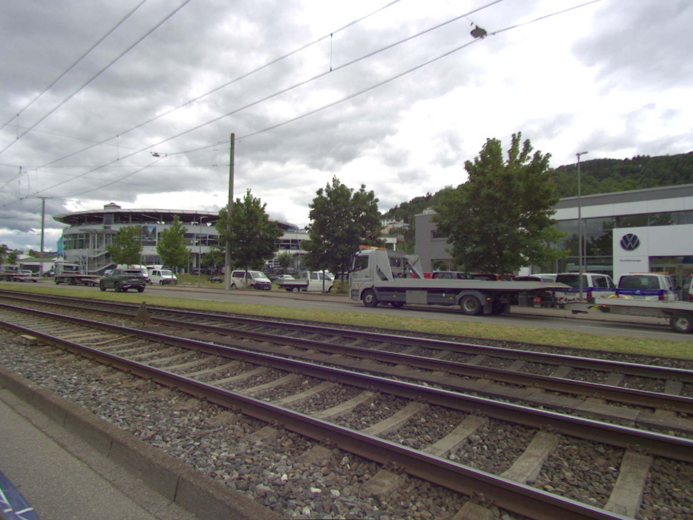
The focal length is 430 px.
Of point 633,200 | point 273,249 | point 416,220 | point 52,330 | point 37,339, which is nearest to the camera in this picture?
point 37,339

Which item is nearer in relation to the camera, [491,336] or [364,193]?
[491,336]

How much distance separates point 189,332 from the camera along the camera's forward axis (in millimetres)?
10751

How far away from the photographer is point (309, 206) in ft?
93.8

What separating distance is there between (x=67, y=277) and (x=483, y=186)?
50638 mm

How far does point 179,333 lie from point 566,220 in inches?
1129

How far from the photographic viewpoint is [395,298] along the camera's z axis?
705 inches

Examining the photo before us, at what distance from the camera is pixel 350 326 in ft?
35.7

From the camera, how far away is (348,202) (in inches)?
1132

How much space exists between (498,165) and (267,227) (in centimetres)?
2076

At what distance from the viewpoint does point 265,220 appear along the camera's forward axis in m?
38.0

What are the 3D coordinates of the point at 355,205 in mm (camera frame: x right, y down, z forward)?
(579, -3491, 28319)

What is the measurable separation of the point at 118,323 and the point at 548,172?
18.4m

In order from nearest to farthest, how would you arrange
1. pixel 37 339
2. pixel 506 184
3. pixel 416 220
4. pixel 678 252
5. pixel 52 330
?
pixel 37 339 < pixel 52 330 < pixel 506 184 < pixel 678 252 < pixel 416 220

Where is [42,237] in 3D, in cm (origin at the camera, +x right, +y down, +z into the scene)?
(-5118, -374, 7091)

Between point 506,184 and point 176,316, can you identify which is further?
point 506,184

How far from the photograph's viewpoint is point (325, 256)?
94.1 feet

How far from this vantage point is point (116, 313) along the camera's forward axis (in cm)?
1658

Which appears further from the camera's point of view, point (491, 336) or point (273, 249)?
point (273, 249)

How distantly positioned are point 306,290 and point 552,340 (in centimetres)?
2903

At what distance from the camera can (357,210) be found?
2782cm

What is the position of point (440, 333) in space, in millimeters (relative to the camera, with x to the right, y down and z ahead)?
(2017, 1547, 9422)

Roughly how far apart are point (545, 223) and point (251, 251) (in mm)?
22849
